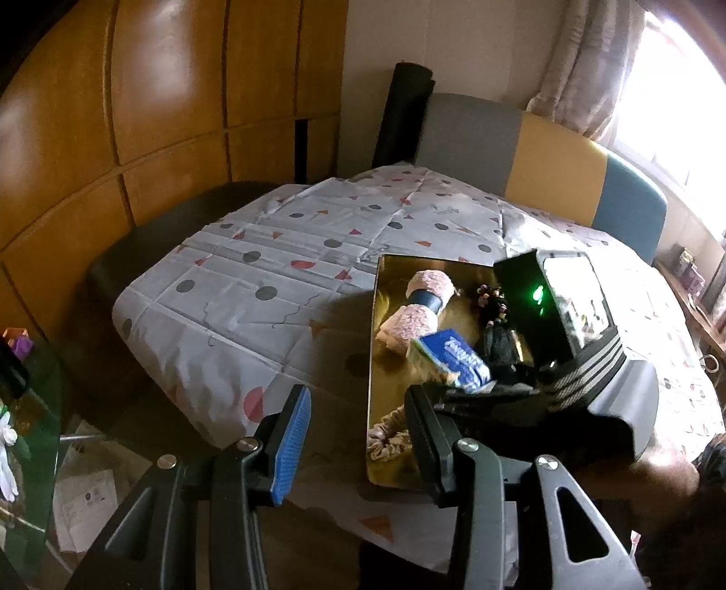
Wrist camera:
Of the point at (473, 507) and the point at (553, 294), the one in front from the camera's view is the point at (473, 507).
The depth offset of the point at (515, 147) relative to the point at (211, 260) is 36.0 centimeters.
A straight line from the point at (515, 147) to the point at (211, 260) would be 104.8 centimeters long.
The z-distance from the camera to the point at (370, 258) is 42.7 centimeters.
Of the point at (242, 267) and the point at (258, 316), nearest the camera position is the point at (258, 316).
A string stretched from the point at (553, 294) to the point at (242, 267) would measure 40.2 centimeters.
